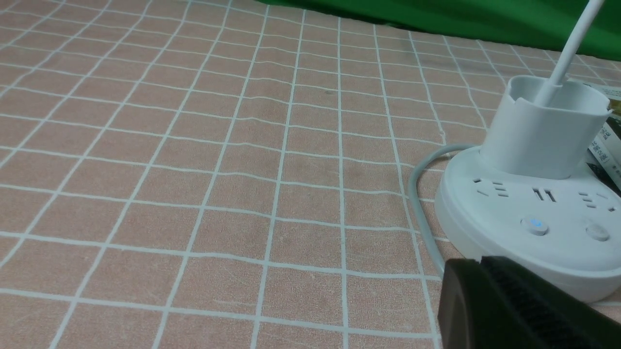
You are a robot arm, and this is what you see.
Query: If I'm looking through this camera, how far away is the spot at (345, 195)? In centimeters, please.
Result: Looks like 33 centimeters.
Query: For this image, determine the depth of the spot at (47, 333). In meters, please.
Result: About 0.23 meters from the camera.
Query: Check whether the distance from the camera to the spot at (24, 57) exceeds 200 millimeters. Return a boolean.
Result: True
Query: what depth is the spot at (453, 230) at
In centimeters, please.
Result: Close to 30 centimeters.
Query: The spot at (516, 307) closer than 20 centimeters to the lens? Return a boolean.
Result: True
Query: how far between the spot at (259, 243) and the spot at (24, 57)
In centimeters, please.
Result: I get 35 centimeters.
